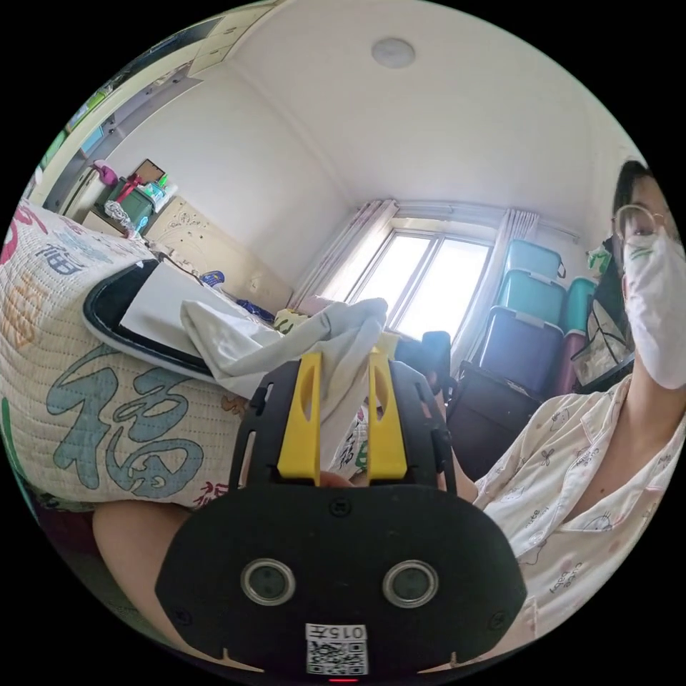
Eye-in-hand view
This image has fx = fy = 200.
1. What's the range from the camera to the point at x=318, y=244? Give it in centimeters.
320.5cm
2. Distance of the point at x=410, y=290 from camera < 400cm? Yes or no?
Yes
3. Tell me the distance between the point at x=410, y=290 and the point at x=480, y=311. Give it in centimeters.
108.4cm
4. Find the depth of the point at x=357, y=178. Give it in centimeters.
259.6cm
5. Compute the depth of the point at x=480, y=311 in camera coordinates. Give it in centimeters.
154.8cm
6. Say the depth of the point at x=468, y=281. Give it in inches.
81.9in
